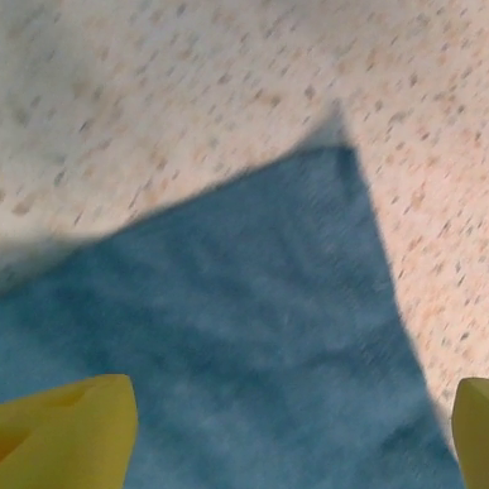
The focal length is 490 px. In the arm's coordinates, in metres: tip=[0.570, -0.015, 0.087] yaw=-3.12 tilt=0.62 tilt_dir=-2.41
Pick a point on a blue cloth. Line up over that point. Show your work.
Blue cloth: pixel (243, 307)
Spot straight below the gripper: (189, 313)
Gap right in the picture ≈ 0.018 m
Gap up in the picture ≈ 0.000 m
Picture right, in the arm's axes = (cos(yaw), sin(yaw)) = (cos(-3.12), sin(-3.12)) = (-1.000, -0.022)
Picture up, in the arm's axes = (-sin(yaw), cos(yaw)) = (0.022, -1.000)
Move = gap right × picture right + gap up × picture up = 0.018 × (-1.000, -0.022) + 0.000 × (0.022, -1.000) = (-0.018, 0.000) m
Goal = tip + move = (0.570, -0.015) + (-0.018, 0.000) = (0.552, -0.015) m
Length of the move = √((-0.018)² + 0.000²) = 0.018 m
Lined up before the move (within 0.02 m)? 0.018 < 0.02, so yes
